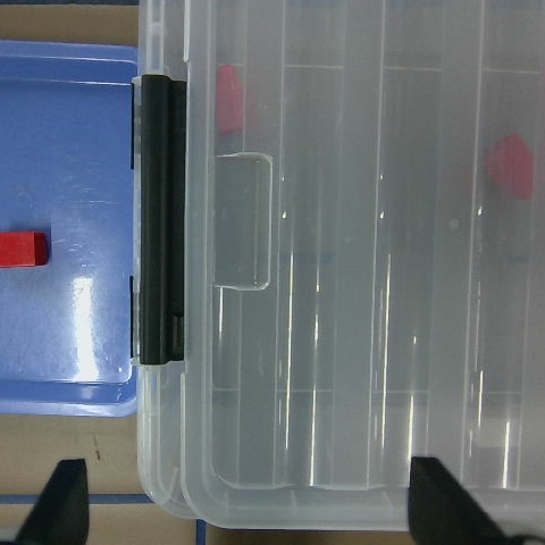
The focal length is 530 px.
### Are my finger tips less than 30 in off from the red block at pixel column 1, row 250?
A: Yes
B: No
A

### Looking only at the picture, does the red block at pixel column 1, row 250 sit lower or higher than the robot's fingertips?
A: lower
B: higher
B

